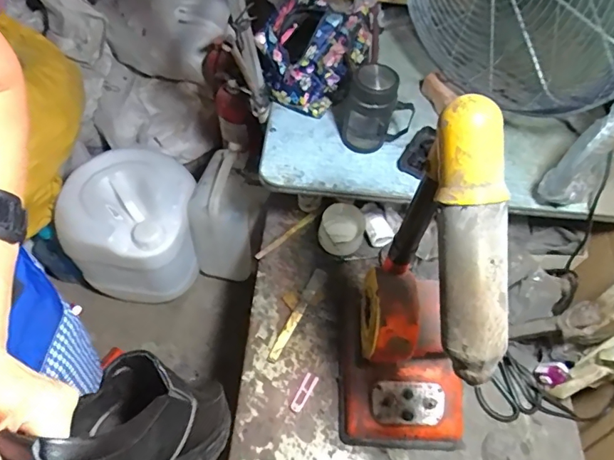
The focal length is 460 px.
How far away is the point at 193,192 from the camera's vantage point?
3.623ft

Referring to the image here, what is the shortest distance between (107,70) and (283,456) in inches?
50.58

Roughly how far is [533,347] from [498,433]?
183 mm

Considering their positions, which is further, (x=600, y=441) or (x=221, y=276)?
(x=221, y=276)

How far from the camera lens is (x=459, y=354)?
446 millimetres

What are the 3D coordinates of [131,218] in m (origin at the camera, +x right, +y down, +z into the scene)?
(-0.407, -0.027, 1.075)

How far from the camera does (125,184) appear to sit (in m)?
1.103

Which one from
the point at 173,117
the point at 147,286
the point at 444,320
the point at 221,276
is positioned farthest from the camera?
the point at 173,117

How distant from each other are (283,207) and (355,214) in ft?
0.520

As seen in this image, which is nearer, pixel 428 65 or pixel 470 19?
pixel 470 19

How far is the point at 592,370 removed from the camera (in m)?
0.723

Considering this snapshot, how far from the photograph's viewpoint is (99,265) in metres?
1.101

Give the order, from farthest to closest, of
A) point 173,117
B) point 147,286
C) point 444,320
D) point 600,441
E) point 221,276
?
point 173,117 → point 221,276 → point 147,286 → point 600,441 → point 444,320

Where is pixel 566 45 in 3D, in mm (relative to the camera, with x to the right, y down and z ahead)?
(410, -290, 731)

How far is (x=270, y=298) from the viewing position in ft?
2.877

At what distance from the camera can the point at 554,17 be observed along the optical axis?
67.3 centimetres

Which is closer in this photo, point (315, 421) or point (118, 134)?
point (315, 421)

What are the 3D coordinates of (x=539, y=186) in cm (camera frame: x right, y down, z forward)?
(38.1, -7.1, 75.9)

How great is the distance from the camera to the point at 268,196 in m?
1.057

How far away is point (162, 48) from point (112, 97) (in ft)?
0.855

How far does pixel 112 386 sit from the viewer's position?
0.379 metres

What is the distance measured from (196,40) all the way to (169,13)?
109 mm

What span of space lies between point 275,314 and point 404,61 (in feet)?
1.940
